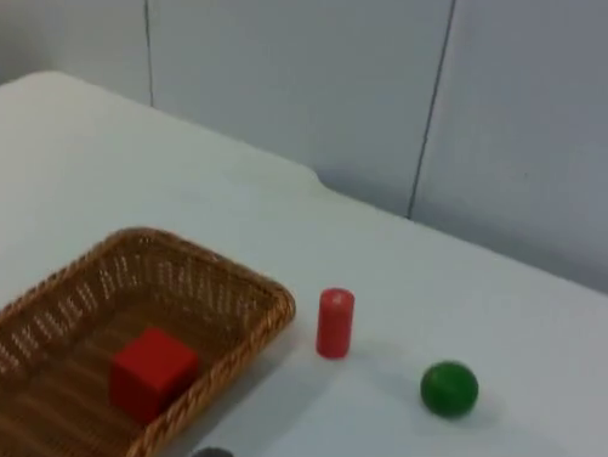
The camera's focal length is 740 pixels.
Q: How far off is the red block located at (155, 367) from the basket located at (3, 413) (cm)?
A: 13.3
